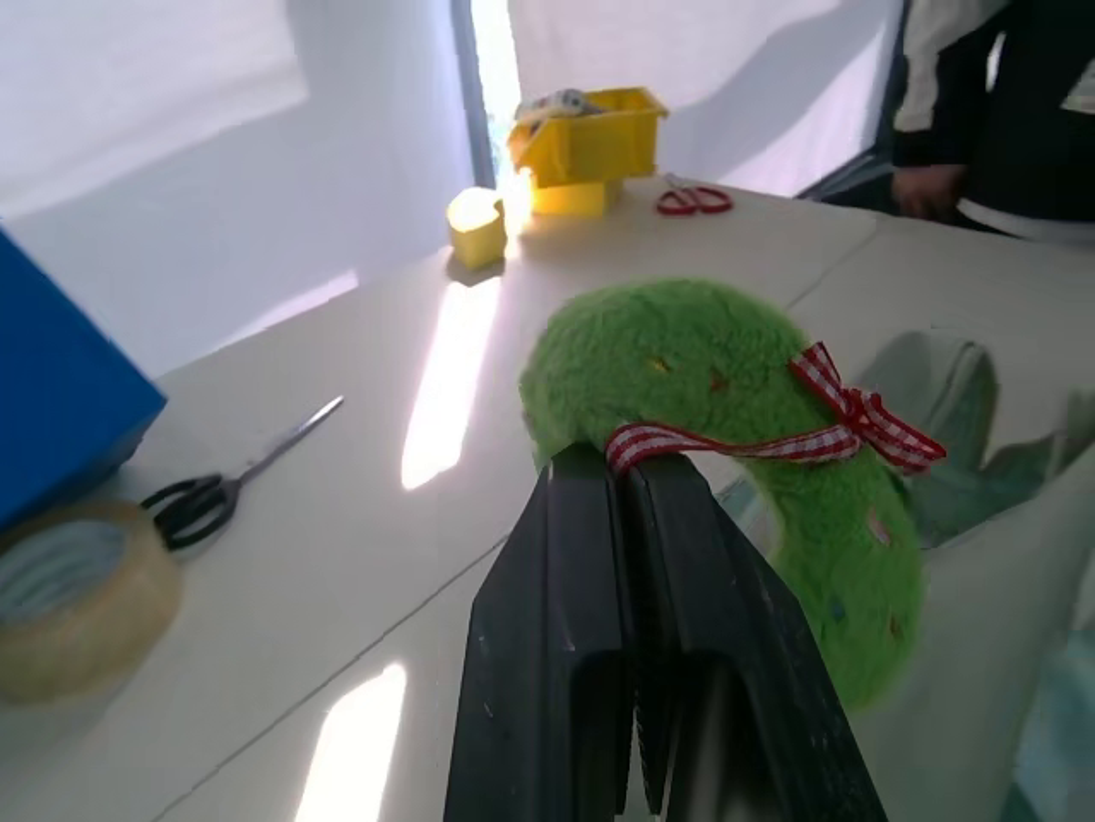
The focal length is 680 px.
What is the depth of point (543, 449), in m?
0.105
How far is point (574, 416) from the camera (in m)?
0.102
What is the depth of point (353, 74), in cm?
83.8
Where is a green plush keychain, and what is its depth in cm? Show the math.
Pixel: (640, 372)
Edges: (561, 310), (921, 594)
Span in pixels = sqrt((921 - 561)**2 + (594 - 310)**2) = 459 px
Real span ~ 7.5 cm
Distance = focal length * real span / span in pixels = 680 * 7.5 / 459 = 11.1 cm
